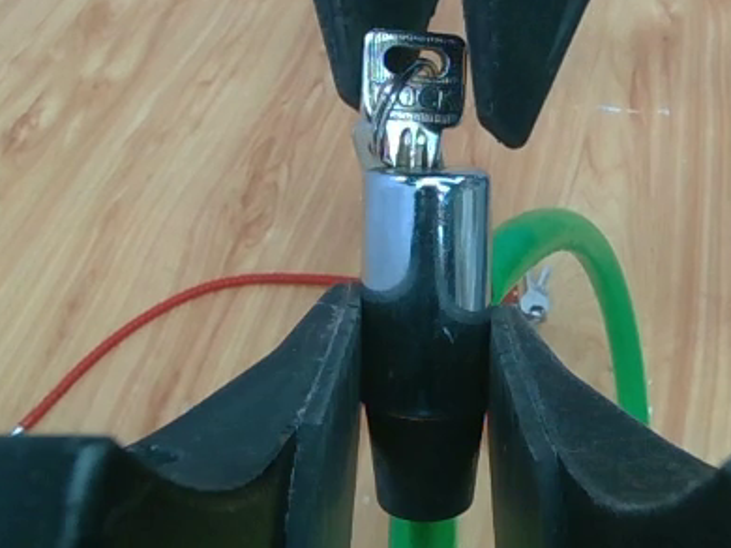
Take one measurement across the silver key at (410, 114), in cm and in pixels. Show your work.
Real size ≈ 2.2 cm
Endpoints: (407, 171), (416, 33)
Apparent size = √((416 - 407)² + (171 - 33)²) = 138 px
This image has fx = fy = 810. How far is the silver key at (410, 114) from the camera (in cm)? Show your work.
Distance from the camera = focal length × real size / apparent size = 810 × 2.2 / 138 = 12.9 cm
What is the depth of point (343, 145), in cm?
48.7
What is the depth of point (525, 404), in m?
0.094
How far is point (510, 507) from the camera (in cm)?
9.8
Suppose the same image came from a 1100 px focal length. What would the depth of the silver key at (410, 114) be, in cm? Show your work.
Distance from the camera = focal length × real size / apparent size = 1100 × 2.2 / 138 = 17.5 cm
